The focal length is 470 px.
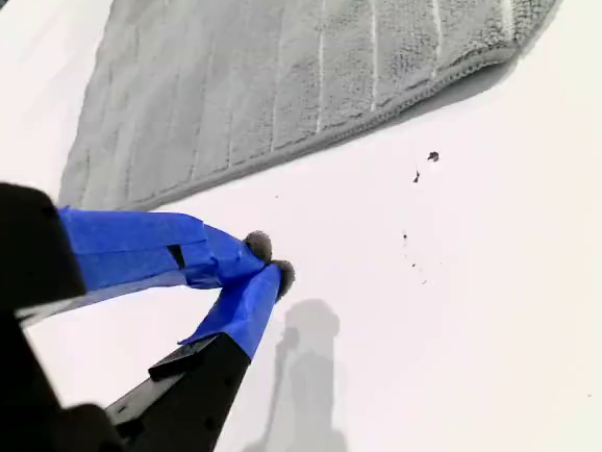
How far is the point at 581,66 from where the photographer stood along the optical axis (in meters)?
0.13

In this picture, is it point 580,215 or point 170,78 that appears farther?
point 170,78

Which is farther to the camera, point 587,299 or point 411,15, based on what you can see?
point 411,15

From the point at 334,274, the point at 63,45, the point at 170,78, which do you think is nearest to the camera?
the point at 334,274

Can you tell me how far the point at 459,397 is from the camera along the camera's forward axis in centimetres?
12.3

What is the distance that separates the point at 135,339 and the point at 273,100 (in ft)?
0.41

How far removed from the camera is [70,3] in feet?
1.59

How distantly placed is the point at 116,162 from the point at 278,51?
130mm

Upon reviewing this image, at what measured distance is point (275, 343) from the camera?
0.17m

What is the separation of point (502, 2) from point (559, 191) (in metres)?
0.07

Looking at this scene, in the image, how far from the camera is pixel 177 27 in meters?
0.29

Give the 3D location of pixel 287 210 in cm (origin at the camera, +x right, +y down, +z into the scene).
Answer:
(-0.5, -0.6, 18.5)

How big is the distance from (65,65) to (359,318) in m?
0.40

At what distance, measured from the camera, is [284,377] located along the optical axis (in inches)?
6.31

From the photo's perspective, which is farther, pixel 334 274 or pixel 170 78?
pixel 170 78

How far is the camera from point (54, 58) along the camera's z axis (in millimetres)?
451

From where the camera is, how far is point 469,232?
136 millimetres

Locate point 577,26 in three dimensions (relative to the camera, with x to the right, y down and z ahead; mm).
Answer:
(81, -59, 136)

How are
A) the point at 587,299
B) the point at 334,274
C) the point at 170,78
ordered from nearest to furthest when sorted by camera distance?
the point at 587,299
the point at 334,274
the point at 170,78

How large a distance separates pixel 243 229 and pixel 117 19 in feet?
0.87

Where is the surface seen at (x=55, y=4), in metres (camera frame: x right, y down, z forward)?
(-0.270, -0.244, 0.525)

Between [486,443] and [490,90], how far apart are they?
0.336ft

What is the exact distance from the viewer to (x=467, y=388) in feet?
0.40
